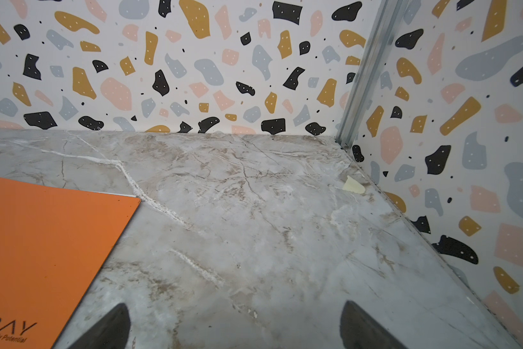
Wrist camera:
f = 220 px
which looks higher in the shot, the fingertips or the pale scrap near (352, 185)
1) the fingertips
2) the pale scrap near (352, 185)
2

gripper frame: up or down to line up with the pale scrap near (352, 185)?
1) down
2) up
1

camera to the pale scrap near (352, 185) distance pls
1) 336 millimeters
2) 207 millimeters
1

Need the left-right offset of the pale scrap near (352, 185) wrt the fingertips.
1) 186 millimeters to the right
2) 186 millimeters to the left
1

